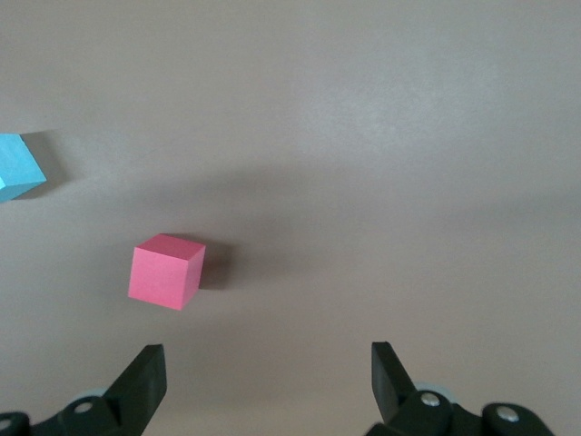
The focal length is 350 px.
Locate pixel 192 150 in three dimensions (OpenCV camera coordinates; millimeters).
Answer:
(-116, -80, 406)

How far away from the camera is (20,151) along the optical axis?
40.7cm

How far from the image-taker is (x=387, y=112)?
385 mm

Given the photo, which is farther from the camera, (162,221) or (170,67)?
(162,221)

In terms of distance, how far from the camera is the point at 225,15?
0.376m

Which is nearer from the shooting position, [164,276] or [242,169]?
[164,276]

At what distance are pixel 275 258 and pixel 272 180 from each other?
0.309 ft

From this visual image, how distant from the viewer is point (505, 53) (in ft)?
1.199

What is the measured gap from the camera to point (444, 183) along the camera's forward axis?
39.7 cm

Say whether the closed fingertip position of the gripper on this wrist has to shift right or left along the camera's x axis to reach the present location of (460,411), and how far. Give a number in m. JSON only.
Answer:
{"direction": "right", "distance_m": 0.062}

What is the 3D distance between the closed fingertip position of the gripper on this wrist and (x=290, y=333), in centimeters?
29.4

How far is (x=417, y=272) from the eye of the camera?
0.419 meters

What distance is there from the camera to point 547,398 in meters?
0.442

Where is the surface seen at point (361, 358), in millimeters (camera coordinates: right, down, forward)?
(88, 177, 446)

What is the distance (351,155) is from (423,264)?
155 mm

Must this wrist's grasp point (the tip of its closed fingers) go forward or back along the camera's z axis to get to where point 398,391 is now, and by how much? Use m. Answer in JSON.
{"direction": "back", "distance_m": 0.050}

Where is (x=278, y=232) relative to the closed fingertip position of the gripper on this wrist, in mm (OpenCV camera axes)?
(-6, -45, 256)

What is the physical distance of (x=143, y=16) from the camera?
381 mm

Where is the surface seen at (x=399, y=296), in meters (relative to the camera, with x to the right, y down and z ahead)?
(0.130, 0.094, 0.427)

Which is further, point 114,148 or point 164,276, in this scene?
point 114,148

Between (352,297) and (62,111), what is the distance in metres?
0.409

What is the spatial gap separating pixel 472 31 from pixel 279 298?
14.41 inches

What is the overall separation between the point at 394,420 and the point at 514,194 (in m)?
0.383

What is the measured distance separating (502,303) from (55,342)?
578mm

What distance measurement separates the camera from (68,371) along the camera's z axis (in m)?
0.477
